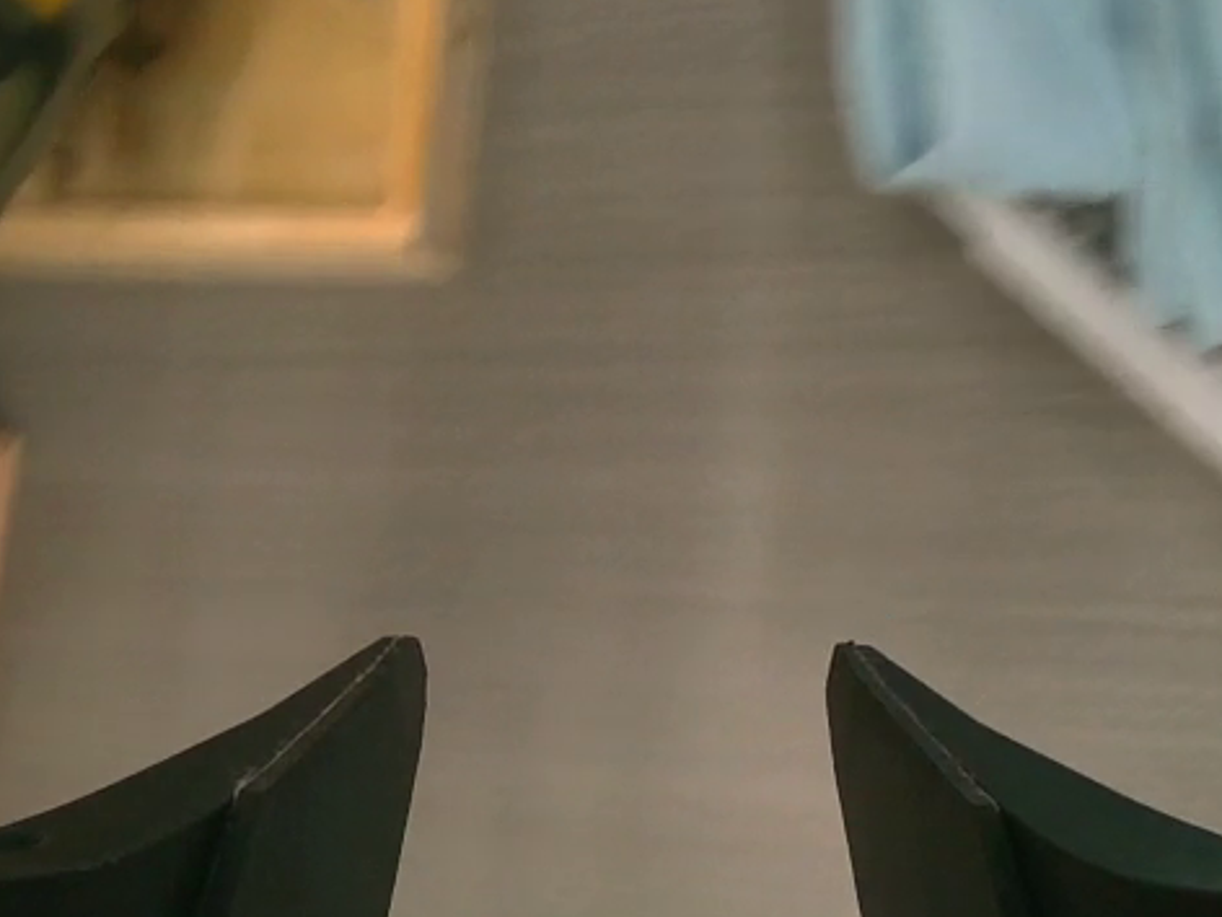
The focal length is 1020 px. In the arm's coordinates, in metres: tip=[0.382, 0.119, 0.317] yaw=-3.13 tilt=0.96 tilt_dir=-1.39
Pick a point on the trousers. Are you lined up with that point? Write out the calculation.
Trousers: pixel (1155, 94)
Going straight down, the gripper lands at: (803, 622)
Gap right in the picture ≈ 0.131 m
Gap up in the picture ≈ 0.187 m
Picture right, in the arm's axes = (cos(yaw), sin(yaw)) = (cos(-3.13), sin(-3.13)) = (-1.000, -0.012)
Picture up, in the arm's axes = (-sin(yaw), cos(yaw)) = (0.012, -1.000)
Move = gap right × picture right + gap up × picture up = 0.131 × (-1.000, -0.012) + 0.187 × (0.012, -1.000) = (-0.129, -0.189) m
Target = tip + move = (0.382, 0.119) + (-0.129, -0.189) = (0.253, -0.070) m
Distance to move = √((-0.129)² + (-0.189)²) = 0.229 m
Lined up (within 0.02 m)? 0.229 ≥ 0.02, so no
